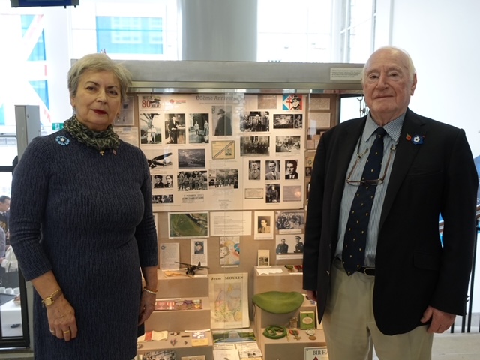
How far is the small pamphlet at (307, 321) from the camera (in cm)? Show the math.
Endpoints: (307, 310), (307, 329)
Real span: about 11.1 cm
Span in the image = 329 - 310 = 19 px
Focal length: about 400 px
Depth = focal length * real span / span in the image = 400 * 11.1 / 19 = 233.7 cm
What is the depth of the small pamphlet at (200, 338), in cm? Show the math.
Endpoints: (191, 338), (208, 338)
Real span: about 9.7 cm
Span in the image = 208 - 191 = 17 px
Depth = focal length * real span / span in the image = 400 * 9.7 / 17 = 228.2 cm
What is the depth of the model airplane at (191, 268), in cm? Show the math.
Endpoints: (175, 262), (208, 268)
Real span: about 20.7 cm
Span in the image = sqrt((208 - 175)^2 + (268 - 262)^2) = 34 px
Depth = focal length * real span / span in the image = 400 * 20.7 / 34 = 243.5 cm
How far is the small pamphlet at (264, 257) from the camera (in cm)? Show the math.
Endpoints: (263, 249), (263, 266)
Real span: about 10.5 cm
Span in the image = 266 - 249 = 17 px
Depth = focal length * real span / span in the image = 400 * 10.5 / 17 = 247.1 cm
